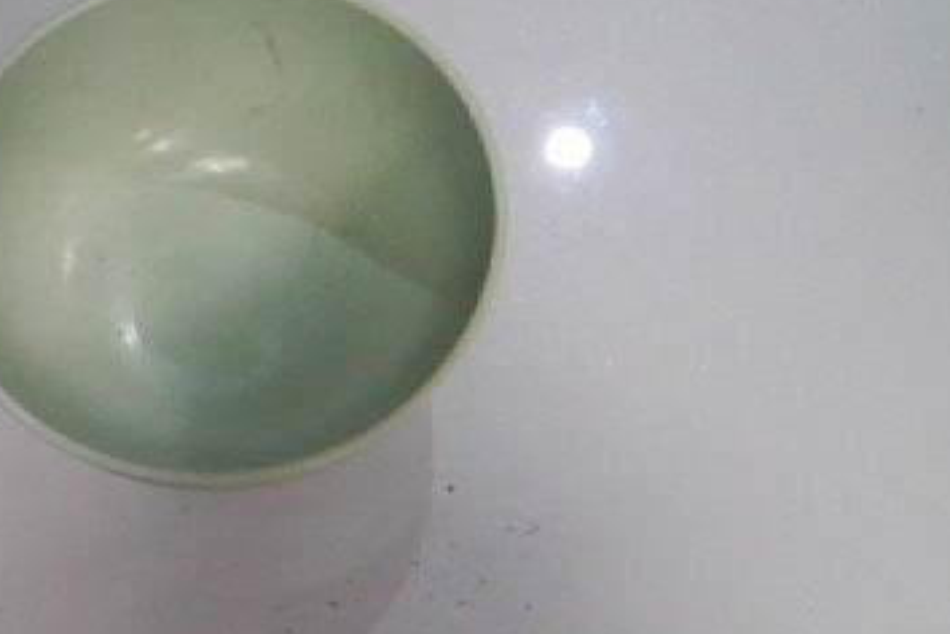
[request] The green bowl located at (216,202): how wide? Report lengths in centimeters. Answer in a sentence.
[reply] The physical width of the green bowl located at (216,202) comes out to 12.9 centimeters.
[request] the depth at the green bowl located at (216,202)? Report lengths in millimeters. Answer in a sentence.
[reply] The green bowl located at (216,202) lies at roughly 351 millimeters from the camera.
